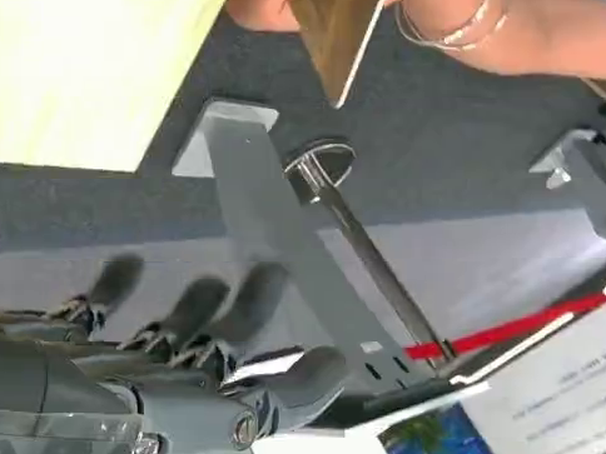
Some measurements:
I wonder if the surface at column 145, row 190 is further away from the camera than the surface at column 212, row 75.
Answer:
Yes.
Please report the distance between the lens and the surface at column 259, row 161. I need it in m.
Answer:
1.58 meters.
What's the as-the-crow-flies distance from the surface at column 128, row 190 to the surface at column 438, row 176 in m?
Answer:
It's about 1.56 meters.
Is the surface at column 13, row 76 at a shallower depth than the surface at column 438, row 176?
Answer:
Yes.
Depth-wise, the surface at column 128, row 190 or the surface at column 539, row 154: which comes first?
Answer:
The surface at column 128, row 190 is closer to the camera.
